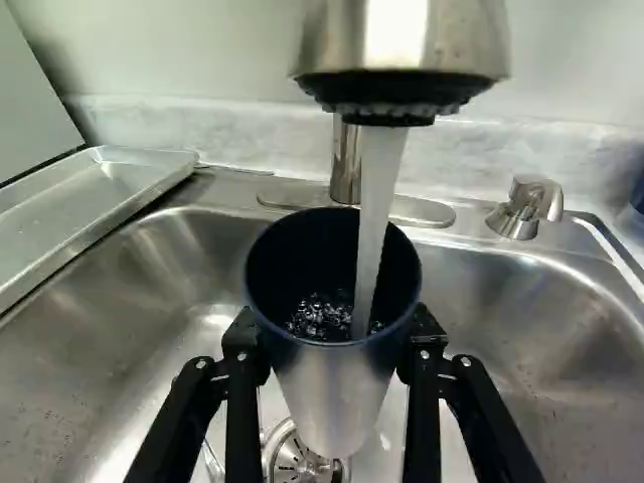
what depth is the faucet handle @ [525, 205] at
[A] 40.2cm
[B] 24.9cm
[B] 24.9cm
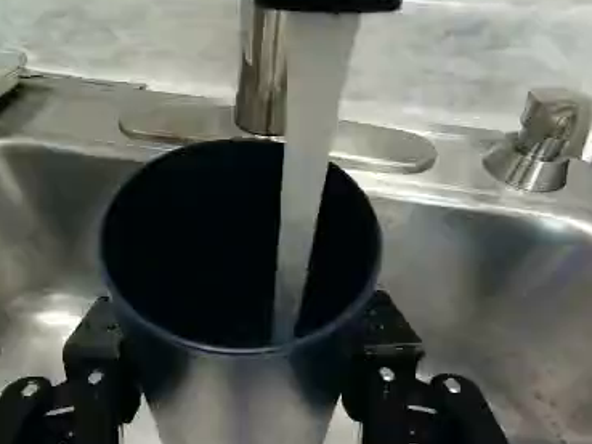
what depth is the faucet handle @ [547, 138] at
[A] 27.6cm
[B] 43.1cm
[A] 27.6cm
